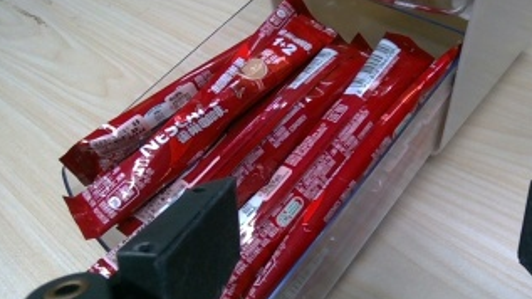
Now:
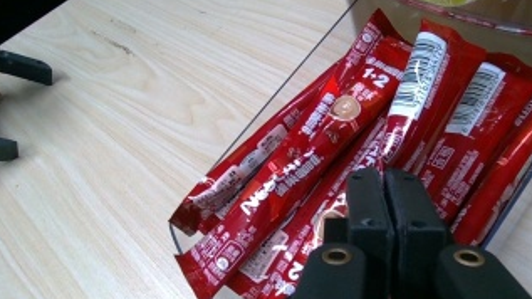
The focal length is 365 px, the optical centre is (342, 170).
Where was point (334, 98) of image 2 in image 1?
[244, 61]
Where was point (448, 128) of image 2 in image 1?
[347, 91]
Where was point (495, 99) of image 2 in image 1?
[389, 70]
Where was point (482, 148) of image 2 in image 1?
[373, 109]
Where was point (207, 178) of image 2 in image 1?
[108, 126]
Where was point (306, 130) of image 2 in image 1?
[214, 88]
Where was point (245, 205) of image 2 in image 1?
[145, 148]
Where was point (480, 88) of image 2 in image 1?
[377, 59]
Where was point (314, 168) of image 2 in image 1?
[218, 120]
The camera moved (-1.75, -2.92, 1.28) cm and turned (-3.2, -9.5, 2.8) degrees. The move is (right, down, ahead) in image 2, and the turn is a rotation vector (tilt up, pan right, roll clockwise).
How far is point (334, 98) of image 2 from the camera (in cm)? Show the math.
Match in image 1: (244, 61)
Lens distortion: small
With the camera's turn undone = (244, 61) rotated by (3.2, 9.5, -2.8) degrees = (300, 46)
Disparity in y = 46 - 98 = -52 px
Pixels from centre = 46 - 170 = -124 px
Depth = (focal length * move down - pixels from centre * move ahead) / disparity = (365 * (-2.92) - (-124) * 1.28) / (-52) = (-1065.8 - (-158.72)) / (-52) = -907.08 / (-52) = 17.4 cm
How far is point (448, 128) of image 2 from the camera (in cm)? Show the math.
Match in image 1: (347, 91)
Lens distortion: small
With the camera's turn undone = (347, 91) rotated by (3.2, 9.5, -2.8) degrees = (404, 66)
Disparity in y = 66 - 128 = -62 px
Pixels from centre = 66 - 170 = -104 px
Depth = (focal length * move down - pixels from centre * move ahead) / disparity = (365 * (-2.92) - (-104) * 1.28) / (-62) = (-1065.8 - (-133.12)) / (-62) = -932.68 / (-62) = 15.0 cm
